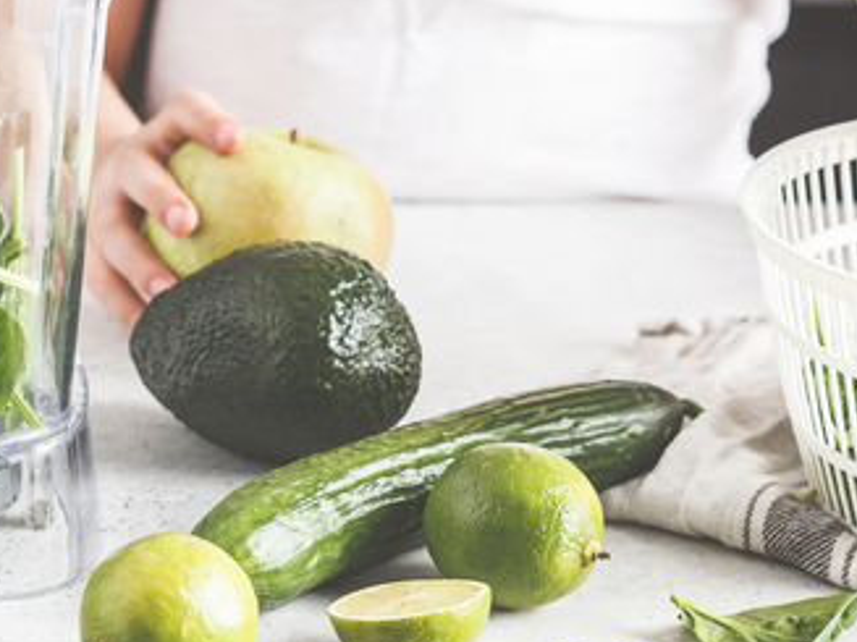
breadth of the cucumber located at <404, 467>: 3.4 cm
the avocado located at <279, 349> real width: 6.8 cm
approx. length of the green apple located at <276, 200>: 8.5 cm
